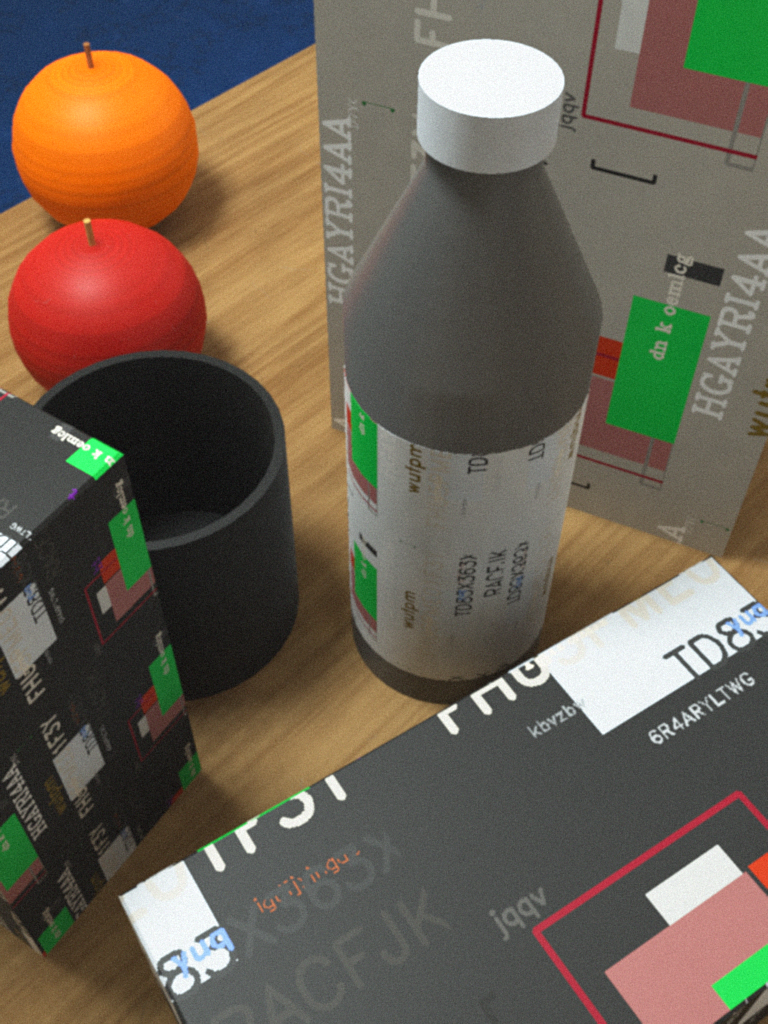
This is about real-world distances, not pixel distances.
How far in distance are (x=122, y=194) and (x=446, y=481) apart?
26.2 centimetres

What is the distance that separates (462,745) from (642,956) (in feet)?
0.21

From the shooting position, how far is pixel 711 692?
0.31 metres

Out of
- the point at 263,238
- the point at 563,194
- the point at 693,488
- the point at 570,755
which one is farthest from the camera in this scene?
the point at 263,238

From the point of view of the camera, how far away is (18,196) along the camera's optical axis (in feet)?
5.27

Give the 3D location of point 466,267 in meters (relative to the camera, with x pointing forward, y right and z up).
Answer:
(0.255, 0.018, 0.053)

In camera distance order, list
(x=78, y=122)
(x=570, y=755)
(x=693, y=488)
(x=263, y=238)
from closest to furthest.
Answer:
(x=570, y=755) → (x=693, y=488) → (x=78, y=122) → (x=263, y=238)

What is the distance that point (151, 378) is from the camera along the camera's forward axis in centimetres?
36.9

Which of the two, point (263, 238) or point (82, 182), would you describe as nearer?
point (82, 182)

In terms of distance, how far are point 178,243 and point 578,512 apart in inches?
8.88

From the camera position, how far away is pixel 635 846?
0.28 metres

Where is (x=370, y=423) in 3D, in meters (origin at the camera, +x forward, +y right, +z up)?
(0.292, -0.003, 0.022)

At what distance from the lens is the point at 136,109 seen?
47.6 cm

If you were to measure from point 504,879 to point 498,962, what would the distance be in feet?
0.06

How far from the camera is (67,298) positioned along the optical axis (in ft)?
1.33

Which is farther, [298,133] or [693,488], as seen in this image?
[298,133]

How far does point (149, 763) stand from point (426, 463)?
11.8cm

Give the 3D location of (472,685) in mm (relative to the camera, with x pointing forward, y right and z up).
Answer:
(367, 28, -55)

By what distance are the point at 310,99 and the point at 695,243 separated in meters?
0.33

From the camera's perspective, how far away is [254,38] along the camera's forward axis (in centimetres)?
187.6

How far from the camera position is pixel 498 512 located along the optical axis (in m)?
0.30

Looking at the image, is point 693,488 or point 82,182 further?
point 82,182

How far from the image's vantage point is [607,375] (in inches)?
14.70
